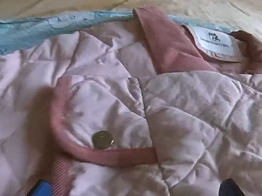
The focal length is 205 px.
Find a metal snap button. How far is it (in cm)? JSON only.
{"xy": [102, 140], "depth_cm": 14.7}
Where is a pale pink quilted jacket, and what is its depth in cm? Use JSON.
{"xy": [120, 146], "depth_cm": 14.6}
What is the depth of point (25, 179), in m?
0.133
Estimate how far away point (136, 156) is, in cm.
14.1
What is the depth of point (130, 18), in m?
0.255
